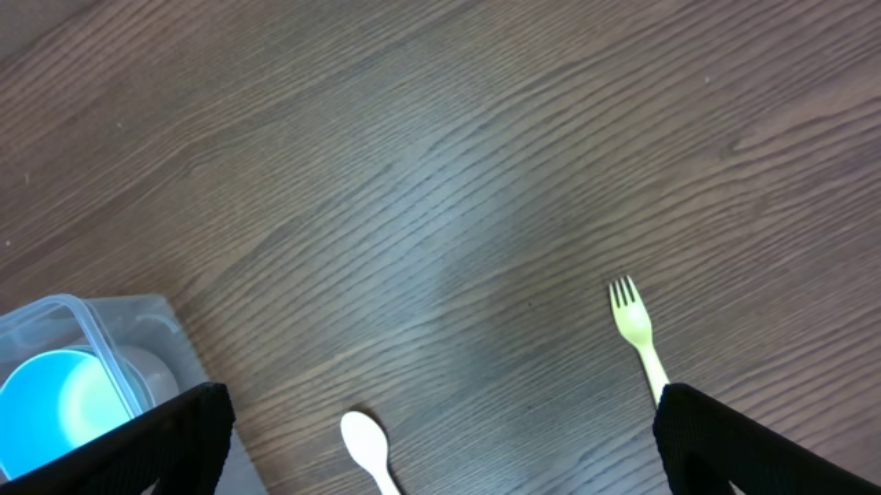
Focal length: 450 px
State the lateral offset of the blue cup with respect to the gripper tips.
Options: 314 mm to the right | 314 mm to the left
314 mm to the left
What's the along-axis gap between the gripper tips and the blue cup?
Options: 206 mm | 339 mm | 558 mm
206 mm
